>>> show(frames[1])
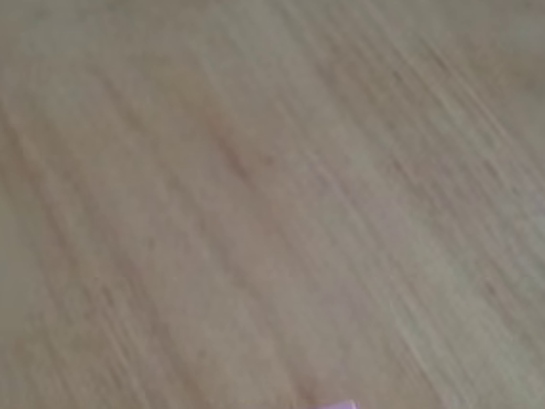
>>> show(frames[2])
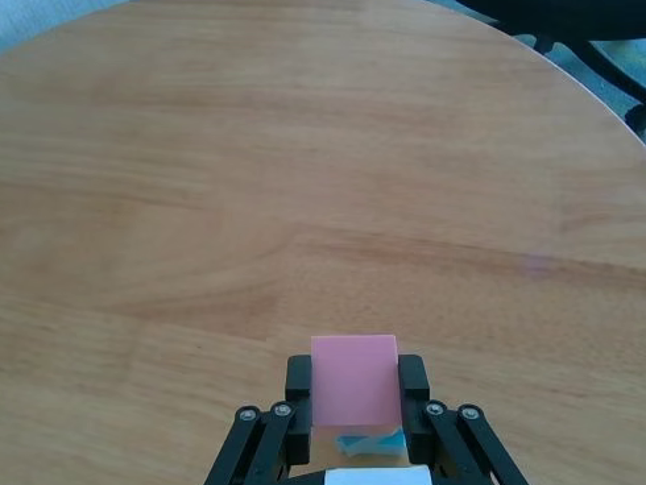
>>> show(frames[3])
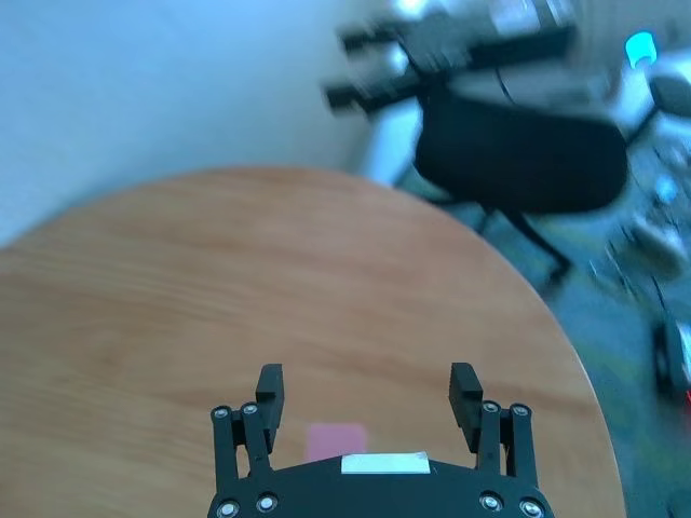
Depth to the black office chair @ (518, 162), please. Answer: About 1028 millimeters.
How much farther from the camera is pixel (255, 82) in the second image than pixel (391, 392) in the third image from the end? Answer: 165 millimeters.
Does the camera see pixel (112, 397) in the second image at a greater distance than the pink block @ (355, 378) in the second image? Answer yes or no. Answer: Yes.
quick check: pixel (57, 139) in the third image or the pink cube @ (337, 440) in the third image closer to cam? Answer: The pink cube @ (337, 440) in the third image.
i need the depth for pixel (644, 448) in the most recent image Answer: About 1033 millimeters.
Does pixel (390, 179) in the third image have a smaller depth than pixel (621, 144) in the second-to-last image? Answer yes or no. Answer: No.
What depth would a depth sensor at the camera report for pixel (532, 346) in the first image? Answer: About 221 millimeters.
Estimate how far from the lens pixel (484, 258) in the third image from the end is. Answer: About 235 millimeters.
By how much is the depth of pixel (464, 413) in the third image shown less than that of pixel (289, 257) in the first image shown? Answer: 84 millimeters.
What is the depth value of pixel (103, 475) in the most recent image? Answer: About 292 millimeters.
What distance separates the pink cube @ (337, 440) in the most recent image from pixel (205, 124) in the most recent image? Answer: About 511 millimeters.
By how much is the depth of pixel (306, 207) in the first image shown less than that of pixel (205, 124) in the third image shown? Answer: 392 millimeters.
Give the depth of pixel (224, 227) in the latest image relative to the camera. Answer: About 451 millimeters.
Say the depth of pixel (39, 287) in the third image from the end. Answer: About 223 millimeters.
